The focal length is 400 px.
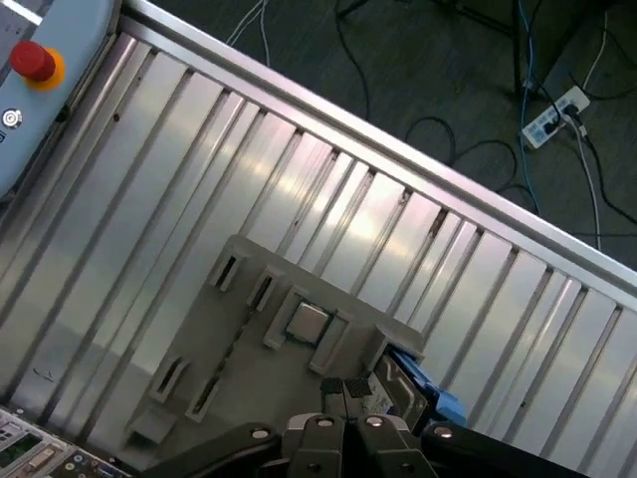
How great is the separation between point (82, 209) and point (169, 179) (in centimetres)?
8.7

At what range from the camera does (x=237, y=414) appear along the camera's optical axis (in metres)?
0.364

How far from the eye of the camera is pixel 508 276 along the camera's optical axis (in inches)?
15.12

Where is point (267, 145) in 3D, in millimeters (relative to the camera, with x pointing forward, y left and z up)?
(379, 47, 94)

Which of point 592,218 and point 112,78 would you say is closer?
point 112,78

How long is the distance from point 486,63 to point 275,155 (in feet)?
3.750

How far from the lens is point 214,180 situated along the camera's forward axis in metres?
0.377

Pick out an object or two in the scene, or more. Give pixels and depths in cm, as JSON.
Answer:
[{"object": "disk", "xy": [398, 391], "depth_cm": 26.3}, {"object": "processor chip", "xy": [307, 321], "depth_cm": 35.8}, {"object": "red stop button", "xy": [35, 62], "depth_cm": 31.4}]

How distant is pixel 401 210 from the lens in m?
0.387

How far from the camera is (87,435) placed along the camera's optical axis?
36.7cm

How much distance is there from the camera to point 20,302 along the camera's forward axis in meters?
0.367

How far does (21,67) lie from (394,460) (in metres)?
0.388

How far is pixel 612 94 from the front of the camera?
49.15 inches

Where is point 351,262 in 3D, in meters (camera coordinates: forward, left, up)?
(0.379, -0.034, -0.018)

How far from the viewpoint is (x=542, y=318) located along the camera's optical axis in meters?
0.384

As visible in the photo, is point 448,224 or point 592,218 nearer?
point 448,224

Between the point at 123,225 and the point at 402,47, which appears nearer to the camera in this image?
the point at 123,225

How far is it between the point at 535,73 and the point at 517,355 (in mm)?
1160
